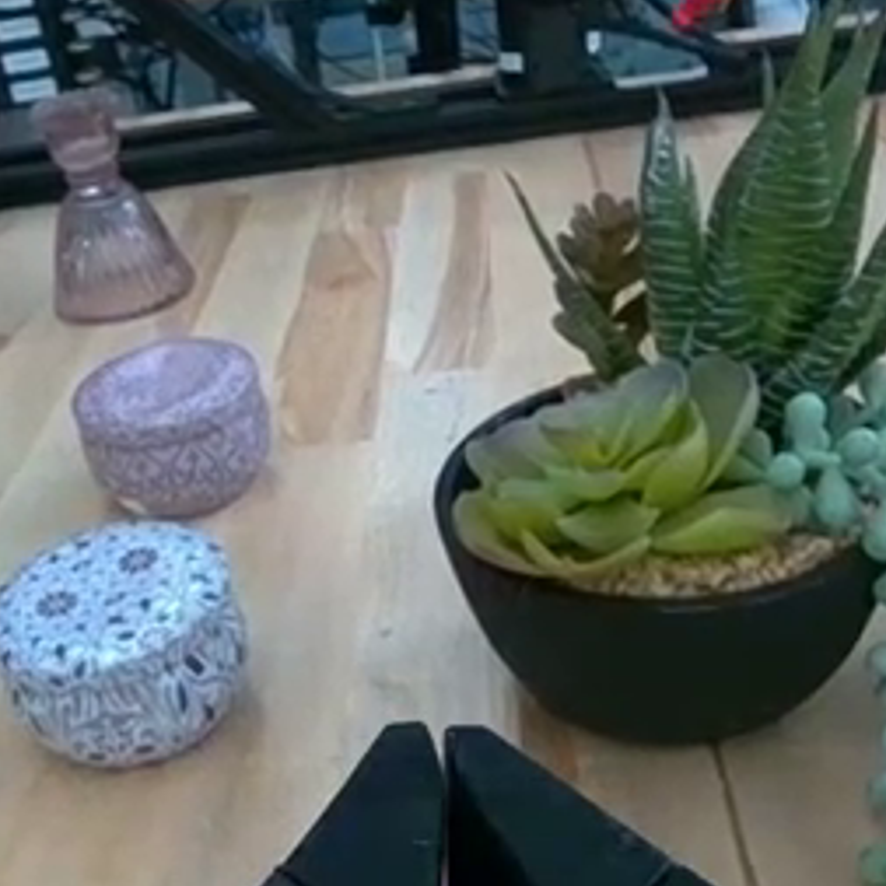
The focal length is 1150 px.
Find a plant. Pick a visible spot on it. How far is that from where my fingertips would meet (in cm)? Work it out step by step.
Where the fingertips would meet: at (463, 790), depth ≈ 10.9 cm
Plant: at (618, 474), depth ≈ 22.3 cm
Forward = object depth - fingertip depth = 22.3 - 10.9 = 11.4 cm
Right of the fingertips ≈ 4.1 cm
Down from the fingertips ≈ -4.2 cm
Straight-line distance = √(forward² + right² + down²) = √(11.4² + 4.1² + (-4.2)²) = 12.8 cm
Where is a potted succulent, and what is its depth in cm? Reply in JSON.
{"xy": [726, 492], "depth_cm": 22.3}
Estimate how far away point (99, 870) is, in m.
0.261
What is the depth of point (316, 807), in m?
0.267
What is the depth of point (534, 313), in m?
0.462
